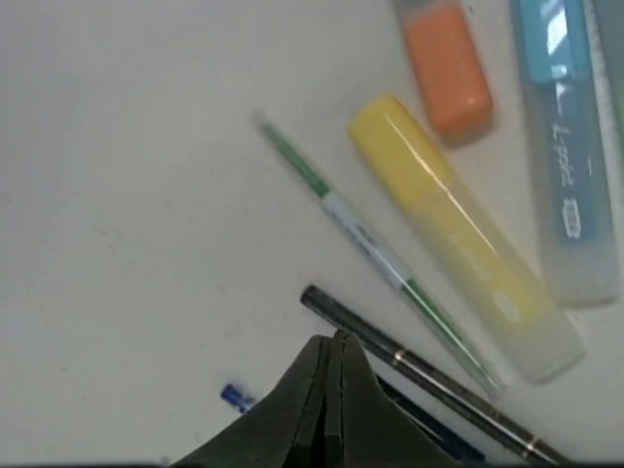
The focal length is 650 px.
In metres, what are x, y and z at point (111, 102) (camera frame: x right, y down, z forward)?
(-0.099, -0.064, 0.333)

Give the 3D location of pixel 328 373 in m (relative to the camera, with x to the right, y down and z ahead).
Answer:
(0.003, 0.025, 0.114)

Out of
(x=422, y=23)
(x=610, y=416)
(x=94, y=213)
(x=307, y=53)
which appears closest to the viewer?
(x=610, y=416)

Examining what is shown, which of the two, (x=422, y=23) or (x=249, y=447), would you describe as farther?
(x=422, y=23)

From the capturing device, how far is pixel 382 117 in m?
0.24

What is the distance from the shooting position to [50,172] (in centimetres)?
35.4

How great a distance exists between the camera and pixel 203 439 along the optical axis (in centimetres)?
29.8

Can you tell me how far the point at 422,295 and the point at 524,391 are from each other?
0.05m

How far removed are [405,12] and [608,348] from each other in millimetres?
141

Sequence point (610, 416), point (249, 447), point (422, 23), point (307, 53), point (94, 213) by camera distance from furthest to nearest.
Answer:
point (94, 213)
point (307, 53)
point (422, 23)
point (610, 416)
point (249, 447)

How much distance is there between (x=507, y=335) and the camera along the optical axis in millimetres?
227

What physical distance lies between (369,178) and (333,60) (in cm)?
5.2

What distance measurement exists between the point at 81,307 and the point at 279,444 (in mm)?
280

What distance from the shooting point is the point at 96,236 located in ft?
1.10

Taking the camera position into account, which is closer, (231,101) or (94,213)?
(231,101)

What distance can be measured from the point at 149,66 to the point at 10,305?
15.6 cm

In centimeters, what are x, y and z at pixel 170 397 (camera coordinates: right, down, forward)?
(-6.6, 7.7, 30.8)

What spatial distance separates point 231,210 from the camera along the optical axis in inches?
11.55

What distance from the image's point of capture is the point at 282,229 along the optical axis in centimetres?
27.9

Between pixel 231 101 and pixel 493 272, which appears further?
pixel 231 101

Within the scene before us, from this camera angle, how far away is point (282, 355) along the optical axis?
27.8cm

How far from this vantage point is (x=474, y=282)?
0.23 meters

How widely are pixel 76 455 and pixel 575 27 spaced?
30.5cm
